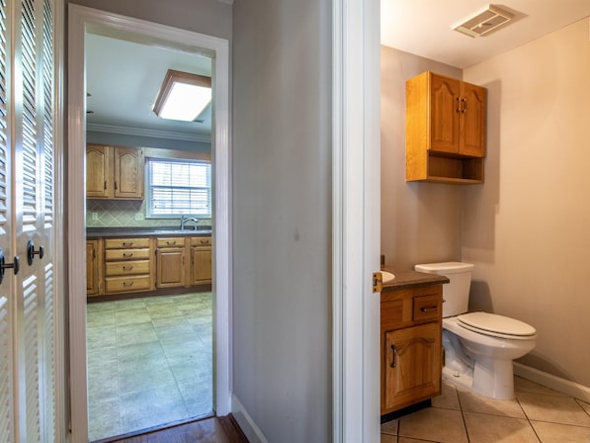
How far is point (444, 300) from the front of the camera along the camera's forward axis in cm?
244

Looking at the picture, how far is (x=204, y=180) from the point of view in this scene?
5.75 meters

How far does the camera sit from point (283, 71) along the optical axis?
1414 millimetres

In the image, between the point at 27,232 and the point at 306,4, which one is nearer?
the point at 27,232

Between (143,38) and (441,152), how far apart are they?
85.2 inches

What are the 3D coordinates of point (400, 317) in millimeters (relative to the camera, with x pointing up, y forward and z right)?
(-553, 1878, 608)

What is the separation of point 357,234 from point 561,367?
2.32 metres

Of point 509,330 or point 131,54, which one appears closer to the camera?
point 509,330

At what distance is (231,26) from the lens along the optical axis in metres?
2.02

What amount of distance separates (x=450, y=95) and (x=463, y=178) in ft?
2.50

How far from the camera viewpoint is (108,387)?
232 centimetres

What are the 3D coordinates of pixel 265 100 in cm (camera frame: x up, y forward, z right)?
(58, 159, -14)

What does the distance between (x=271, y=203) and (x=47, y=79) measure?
0.96 m

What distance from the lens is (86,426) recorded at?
172 cm

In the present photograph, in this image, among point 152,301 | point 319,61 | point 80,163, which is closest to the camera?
point 319,61

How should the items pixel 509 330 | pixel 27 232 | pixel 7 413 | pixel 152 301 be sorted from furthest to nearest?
pixel 152 301 → pixel 509 330 → pixel 27 232 → pixel 7 413

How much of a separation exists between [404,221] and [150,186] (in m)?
4.24

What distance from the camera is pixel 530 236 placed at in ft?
8.11

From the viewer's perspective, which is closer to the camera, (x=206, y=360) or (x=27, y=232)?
(x=27, y=232)

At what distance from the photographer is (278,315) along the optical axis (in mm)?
1468

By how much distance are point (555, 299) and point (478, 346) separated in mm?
721

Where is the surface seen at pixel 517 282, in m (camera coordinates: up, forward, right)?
(-0.48, 2.56, 1.75)

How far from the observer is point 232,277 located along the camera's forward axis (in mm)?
2031
